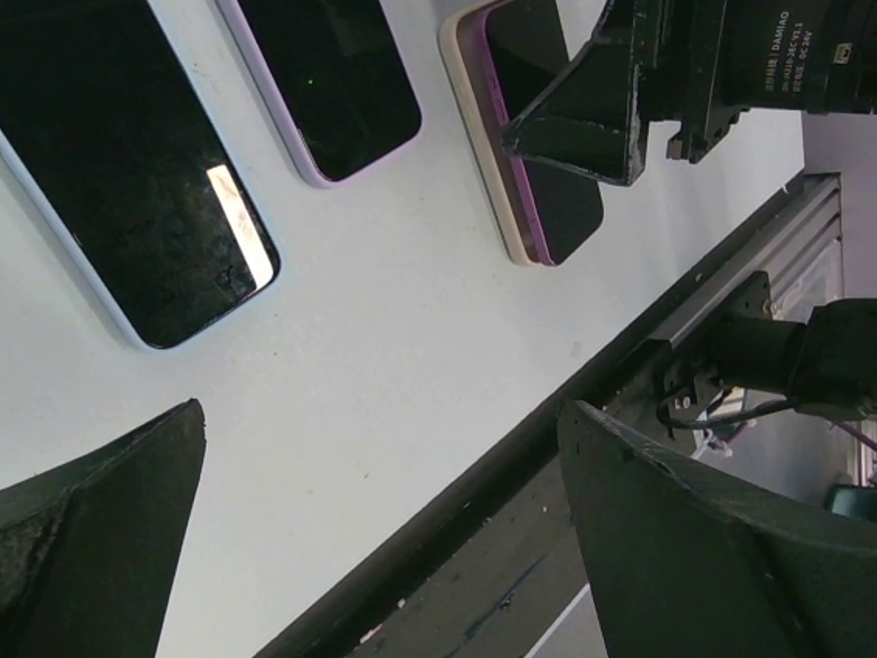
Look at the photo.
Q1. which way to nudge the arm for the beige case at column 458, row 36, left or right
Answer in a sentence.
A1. Compared with the jaws, the beige case is off to the right.

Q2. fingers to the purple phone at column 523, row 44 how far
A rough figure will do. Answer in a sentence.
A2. The purple phone at column 523, row 44 lies roughly 0.27 m from the fingertips.

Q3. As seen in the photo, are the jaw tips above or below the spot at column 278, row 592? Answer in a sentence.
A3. In the photo, the jaw tips are above the spot at column 278, row 592.

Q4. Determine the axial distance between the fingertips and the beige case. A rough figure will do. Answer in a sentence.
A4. The forward offset of the beige case from the gripper's fingertips along the approach axis is 0.25 m.

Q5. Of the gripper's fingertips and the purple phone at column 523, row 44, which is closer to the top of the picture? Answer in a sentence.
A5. The purple phone at column 523, row 44 is nearer the top of the picture than the gripper's fingertips.

